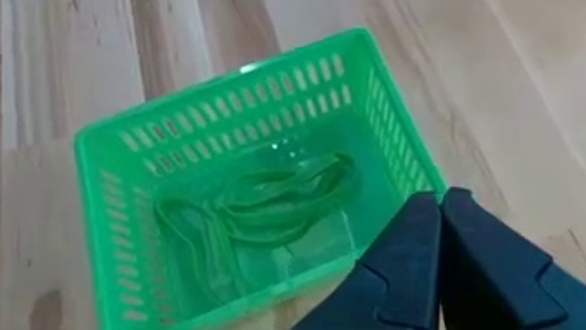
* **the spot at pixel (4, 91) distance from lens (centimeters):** 38.8
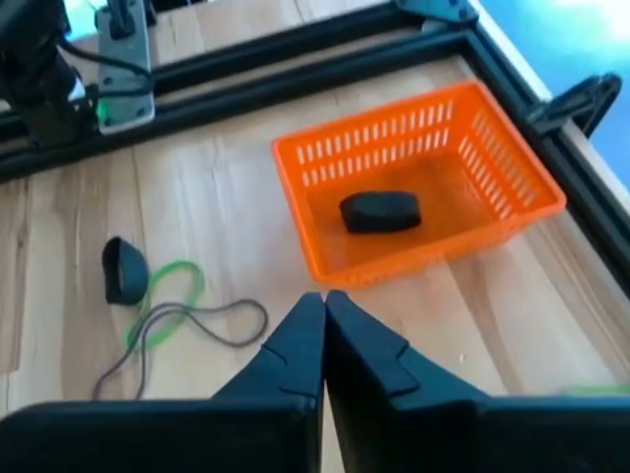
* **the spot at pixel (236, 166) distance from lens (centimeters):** 35.5
